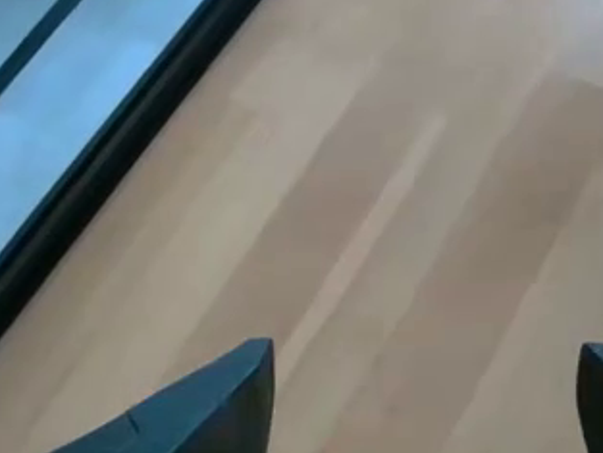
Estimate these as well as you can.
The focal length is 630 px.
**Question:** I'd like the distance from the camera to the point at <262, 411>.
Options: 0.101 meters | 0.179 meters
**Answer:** 0.101 meters

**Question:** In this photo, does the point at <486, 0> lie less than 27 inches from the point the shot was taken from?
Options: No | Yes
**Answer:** Yes

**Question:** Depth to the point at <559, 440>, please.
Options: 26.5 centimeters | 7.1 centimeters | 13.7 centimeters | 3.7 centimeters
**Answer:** 26.5 centimeters

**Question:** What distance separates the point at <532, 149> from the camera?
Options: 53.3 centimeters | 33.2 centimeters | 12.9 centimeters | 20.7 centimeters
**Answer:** 33.2 centimeters

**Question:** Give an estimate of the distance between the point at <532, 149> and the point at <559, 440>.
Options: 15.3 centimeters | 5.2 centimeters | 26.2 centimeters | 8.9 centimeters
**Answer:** 15.3 centimeters

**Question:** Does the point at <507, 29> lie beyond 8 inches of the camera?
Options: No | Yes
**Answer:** Yes

